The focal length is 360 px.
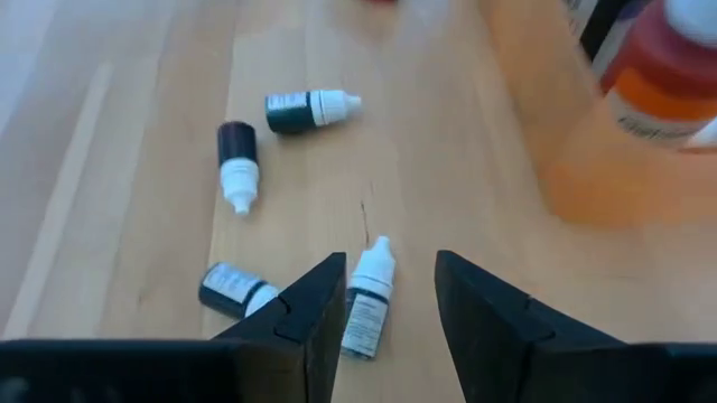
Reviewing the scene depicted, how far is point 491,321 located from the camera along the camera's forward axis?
73 mm

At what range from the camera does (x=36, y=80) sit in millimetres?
242

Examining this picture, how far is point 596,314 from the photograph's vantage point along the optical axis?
0.444ft

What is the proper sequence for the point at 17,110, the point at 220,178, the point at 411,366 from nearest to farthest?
the point at 411,366, the point at 220,178, the point at 17,110

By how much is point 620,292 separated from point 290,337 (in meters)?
0.136

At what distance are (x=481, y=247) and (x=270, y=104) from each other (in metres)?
0.120

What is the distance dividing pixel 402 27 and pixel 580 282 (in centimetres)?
16.9

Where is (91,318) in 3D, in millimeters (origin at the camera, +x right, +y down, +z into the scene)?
(-121, 51, 160)

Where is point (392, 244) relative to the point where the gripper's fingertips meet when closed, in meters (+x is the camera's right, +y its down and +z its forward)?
(0.003, -0.002, 0.048)

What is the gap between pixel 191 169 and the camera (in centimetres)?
19.0

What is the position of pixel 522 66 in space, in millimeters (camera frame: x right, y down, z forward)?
(77, -66, 172)

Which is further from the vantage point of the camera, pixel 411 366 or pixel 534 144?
pixel 534 144

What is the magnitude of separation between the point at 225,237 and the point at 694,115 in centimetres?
17.5

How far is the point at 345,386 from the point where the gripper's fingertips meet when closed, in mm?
57

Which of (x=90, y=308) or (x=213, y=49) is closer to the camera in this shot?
(x=90, y=308)

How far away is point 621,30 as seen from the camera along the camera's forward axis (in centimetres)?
11.7

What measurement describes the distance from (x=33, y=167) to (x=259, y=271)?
0.521 ft

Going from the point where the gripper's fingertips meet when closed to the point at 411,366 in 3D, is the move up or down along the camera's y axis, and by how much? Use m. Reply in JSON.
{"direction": "down", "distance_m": 0.041}

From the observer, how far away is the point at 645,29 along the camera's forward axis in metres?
0.096

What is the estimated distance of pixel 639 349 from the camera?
3.9 cm

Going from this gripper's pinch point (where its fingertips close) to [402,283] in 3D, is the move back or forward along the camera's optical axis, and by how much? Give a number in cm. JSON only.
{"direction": "forward", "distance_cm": 4.0}

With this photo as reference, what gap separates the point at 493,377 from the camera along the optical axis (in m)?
0.076

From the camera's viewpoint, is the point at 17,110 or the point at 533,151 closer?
the point at 533,151

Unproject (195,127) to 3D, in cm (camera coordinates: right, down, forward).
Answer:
(-9.4, -4.4, 20.3)

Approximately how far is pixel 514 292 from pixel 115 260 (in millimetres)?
178

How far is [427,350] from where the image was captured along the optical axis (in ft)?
0.449

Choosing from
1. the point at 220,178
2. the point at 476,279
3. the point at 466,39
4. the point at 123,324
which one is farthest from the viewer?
the point at 466,39
